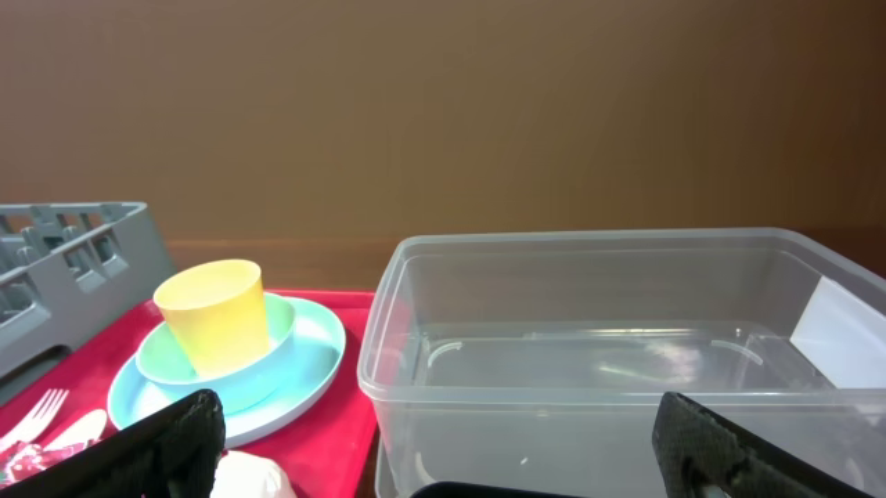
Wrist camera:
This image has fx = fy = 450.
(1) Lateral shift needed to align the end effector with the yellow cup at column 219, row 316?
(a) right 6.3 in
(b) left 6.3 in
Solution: b
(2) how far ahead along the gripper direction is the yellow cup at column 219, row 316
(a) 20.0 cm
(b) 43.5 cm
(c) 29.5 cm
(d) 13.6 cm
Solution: a
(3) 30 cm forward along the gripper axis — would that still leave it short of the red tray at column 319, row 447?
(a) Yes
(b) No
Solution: b
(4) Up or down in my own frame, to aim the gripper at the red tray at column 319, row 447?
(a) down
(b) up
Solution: a
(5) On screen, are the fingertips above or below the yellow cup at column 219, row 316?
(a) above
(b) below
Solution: b
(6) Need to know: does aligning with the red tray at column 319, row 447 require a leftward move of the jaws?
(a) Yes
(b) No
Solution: a
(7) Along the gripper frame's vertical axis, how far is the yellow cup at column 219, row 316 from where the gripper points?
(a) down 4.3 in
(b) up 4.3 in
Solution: a
